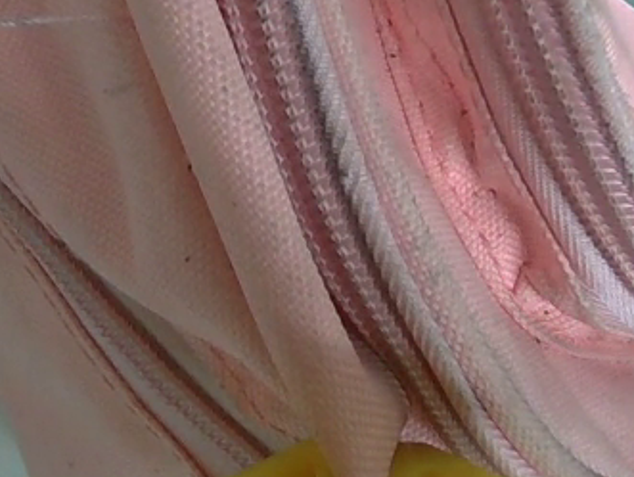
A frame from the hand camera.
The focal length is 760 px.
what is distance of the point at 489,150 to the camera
Approx. 3.8 in.
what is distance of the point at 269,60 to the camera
Approx. 2.9 in.
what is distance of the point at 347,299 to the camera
Approx. 3.1 in.
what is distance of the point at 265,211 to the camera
Approx. 2.9 in.
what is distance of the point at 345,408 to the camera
Approx. 3.0 in.
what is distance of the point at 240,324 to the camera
Approx. 3.4 in.
